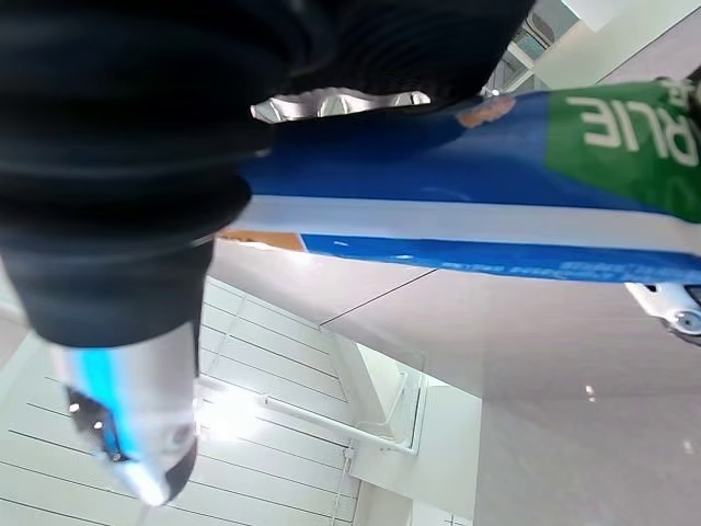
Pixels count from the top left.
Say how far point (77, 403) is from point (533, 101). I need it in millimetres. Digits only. 121
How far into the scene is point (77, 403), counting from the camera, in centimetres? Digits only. 6.9
